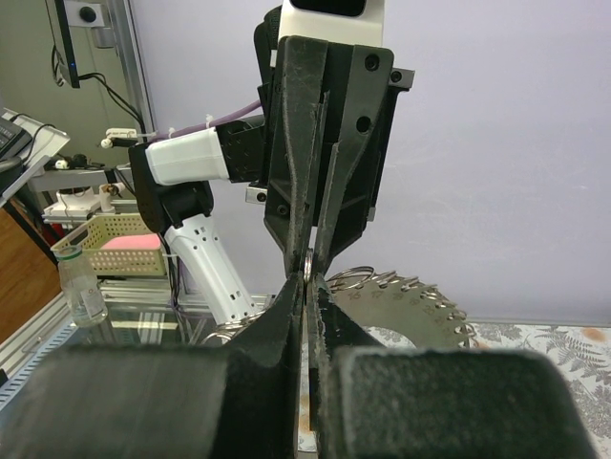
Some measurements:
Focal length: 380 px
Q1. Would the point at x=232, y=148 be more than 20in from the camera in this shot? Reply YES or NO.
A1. NO

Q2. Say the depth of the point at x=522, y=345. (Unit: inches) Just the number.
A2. 27.8

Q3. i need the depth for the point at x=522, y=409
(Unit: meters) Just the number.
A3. 0.031

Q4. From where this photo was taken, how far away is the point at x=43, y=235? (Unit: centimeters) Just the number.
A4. 148.9

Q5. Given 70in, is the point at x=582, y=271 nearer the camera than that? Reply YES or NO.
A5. YES

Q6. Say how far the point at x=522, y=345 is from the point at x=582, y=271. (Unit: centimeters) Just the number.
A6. 22.3

